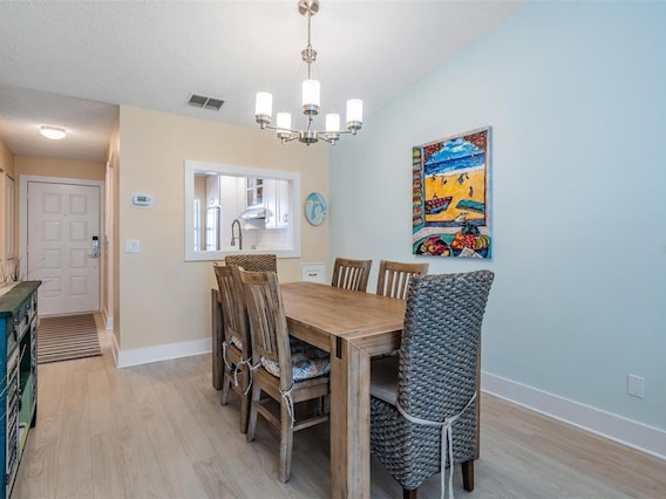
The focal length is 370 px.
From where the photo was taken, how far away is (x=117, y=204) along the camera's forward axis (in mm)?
3433

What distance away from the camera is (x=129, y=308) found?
133 inches

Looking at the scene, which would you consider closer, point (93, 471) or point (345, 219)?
point (93, 471)

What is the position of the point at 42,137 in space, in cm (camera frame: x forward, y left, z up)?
(429, 344, 133)

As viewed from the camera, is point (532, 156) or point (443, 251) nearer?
point (532, 156)

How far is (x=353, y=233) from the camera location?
13.8 ft

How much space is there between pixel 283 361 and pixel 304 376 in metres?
0.16

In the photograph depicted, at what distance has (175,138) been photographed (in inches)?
141

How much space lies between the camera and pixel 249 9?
2.39 metres

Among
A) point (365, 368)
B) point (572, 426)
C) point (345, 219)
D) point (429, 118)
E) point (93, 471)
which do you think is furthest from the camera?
point (345, 219)

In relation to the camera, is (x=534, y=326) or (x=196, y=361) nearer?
(x=534, y=326)

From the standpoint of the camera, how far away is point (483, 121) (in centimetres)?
286

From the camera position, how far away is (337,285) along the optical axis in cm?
311

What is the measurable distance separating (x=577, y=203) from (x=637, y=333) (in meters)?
0.83

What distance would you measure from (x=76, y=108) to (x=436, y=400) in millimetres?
3913

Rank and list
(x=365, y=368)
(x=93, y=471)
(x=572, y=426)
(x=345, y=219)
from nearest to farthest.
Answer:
(x=365, y=368) < (x=93, y=471) < (x=572, y=426) < (x=345, y=219)

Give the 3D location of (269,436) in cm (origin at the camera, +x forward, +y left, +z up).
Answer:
(219, 38, -112)

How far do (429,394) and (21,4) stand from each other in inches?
124

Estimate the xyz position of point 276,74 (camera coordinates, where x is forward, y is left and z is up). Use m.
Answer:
(3.12, 0.49, 1.49)

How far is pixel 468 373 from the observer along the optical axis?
1.63 meters

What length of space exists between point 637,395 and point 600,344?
0.30 meters

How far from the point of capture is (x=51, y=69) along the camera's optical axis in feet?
9.06

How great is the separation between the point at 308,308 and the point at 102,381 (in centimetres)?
211
